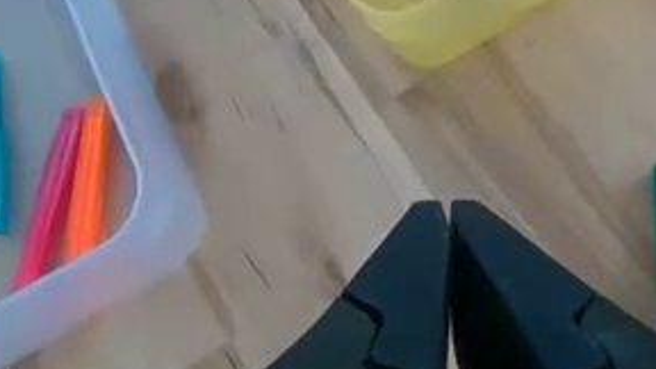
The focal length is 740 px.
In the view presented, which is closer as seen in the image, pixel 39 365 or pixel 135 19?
pixel 39 365

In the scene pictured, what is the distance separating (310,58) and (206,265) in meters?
0.092

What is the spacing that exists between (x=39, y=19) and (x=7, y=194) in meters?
0.082

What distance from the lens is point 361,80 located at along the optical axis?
29.5 cm

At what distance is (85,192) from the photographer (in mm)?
301

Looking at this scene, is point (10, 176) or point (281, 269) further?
point (10, 176)

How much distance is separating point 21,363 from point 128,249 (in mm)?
95

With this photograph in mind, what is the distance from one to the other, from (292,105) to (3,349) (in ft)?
0.450

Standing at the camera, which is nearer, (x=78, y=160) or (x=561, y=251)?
(x=561, y=251)

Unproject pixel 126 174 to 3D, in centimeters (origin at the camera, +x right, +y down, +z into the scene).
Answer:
(-8.2, -0.5, 31.0)

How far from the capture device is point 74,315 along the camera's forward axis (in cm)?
28.6

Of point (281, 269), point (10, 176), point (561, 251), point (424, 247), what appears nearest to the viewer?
point (424, 247)

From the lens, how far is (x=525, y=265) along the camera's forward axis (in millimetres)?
82

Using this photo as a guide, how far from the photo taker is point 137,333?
29.4 centimetres

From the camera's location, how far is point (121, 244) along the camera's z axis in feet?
0.780

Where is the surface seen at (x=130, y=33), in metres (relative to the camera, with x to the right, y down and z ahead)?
(-0.087, -0.068, 0.330)

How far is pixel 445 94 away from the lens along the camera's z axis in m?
0.284

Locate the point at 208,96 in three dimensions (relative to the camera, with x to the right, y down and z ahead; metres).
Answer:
(-0.050, -0.037, 0.311)

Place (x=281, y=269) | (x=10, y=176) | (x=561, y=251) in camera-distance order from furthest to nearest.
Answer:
(x=10, y=176), (x=281, y=269), (x=561, y=251)

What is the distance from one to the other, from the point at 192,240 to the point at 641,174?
0.167m

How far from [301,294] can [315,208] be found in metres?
0.033

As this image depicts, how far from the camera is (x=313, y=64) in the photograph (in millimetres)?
302

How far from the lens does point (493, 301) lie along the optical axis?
7.6 cm
